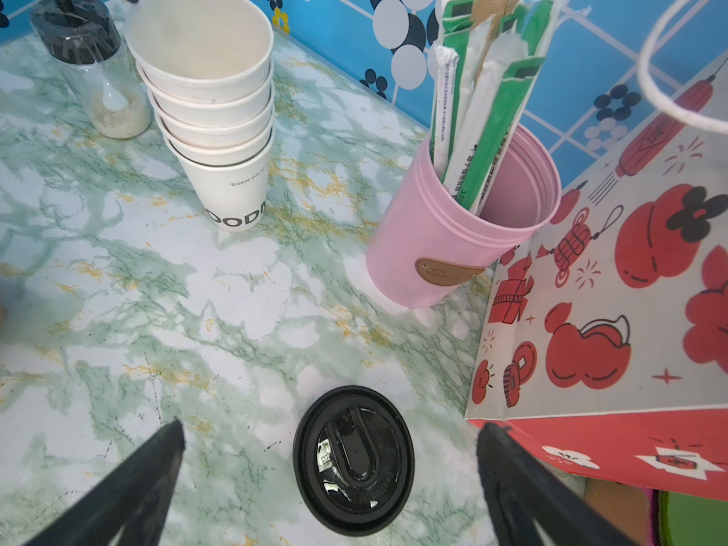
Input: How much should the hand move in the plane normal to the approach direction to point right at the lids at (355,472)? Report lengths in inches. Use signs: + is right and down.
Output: (0.8, 5.1)
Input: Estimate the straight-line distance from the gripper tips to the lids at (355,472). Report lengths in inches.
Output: 5.8
